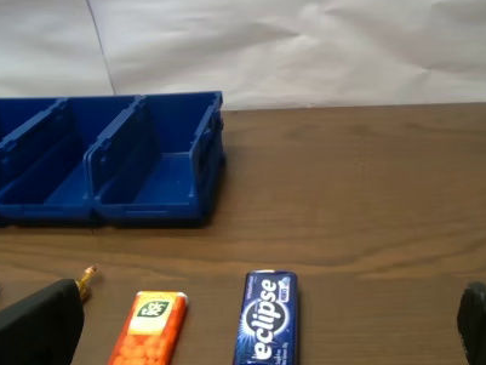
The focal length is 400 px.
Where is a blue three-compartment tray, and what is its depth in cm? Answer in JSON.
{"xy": [113, 158], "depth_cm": 38.7}
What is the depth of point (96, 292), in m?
0.320
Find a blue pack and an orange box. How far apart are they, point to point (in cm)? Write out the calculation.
Blue pack: at (267, 342), depth ≈ 24.6 cm
Orange box: at (143, 352), depth ≈ 25.4 cm
Gap across the image ≈ 8.0 cm
Depth gap = 25.4 - 24.6 = 0.8 cm
Distance = sqrt(gap across the image^2 + depth gap^2) = sqrt(8.0^2 + 0.8^2) = 8.0 cm
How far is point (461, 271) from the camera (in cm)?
32.0
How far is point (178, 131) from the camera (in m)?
0.492
